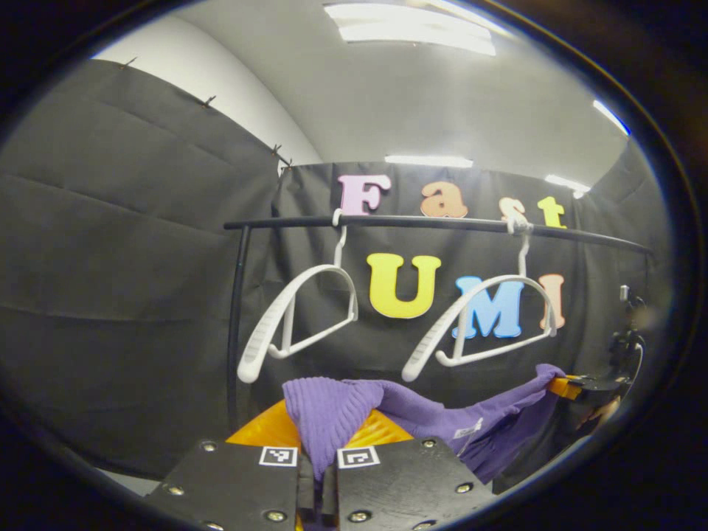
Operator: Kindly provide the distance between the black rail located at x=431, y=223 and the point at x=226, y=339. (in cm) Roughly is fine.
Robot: Approximately 93 centimeters.
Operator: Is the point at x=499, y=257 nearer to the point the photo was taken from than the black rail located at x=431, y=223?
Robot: No
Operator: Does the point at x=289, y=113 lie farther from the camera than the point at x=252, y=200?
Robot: Yes
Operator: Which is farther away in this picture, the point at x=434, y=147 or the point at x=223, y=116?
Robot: The point at x=434, y=147, I'd say.
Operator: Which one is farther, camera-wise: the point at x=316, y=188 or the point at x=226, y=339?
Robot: The point at x=316, y=188.
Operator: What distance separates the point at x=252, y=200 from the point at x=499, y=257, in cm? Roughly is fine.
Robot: Around 123 centimeters, point to point.
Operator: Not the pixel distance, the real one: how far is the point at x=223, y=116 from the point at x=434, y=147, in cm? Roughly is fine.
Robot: About 242 centimeters, straight-line.
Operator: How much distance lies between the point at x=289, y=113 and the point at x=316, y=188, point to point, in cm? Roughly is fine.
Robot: It's about 187 centimeters.
